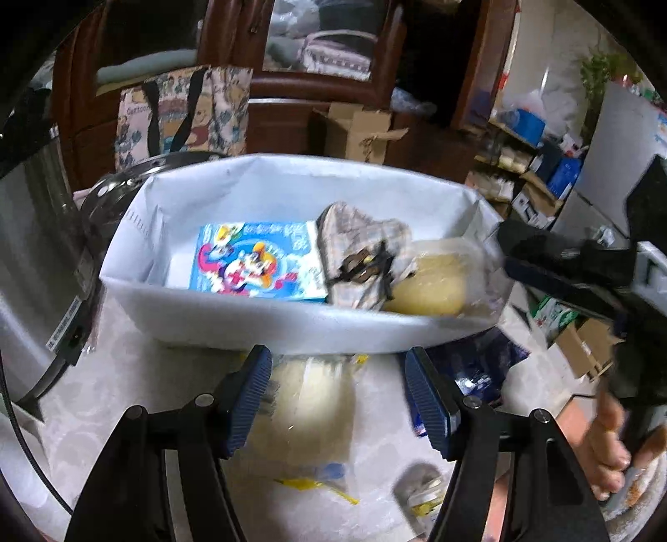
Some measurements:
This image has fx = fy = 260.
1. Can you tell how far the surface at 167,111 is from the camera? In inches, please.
About 11.1 in.
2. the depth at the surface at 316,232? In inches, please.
About 8.3 in.
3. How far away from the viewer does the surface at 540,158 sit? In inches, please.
About 36.1 in.
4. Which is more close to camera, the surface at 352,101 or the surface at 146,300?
The surface at 146,300.
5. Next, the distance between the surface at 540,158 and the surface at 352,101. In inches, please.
About 44.9 in.
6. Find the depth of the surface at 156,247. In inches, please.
About 6.6 in.
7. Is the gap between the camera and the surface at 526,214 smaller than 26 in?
Nope.
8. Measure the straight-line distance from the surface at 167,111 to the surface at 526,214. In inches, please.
About 62.0 in.
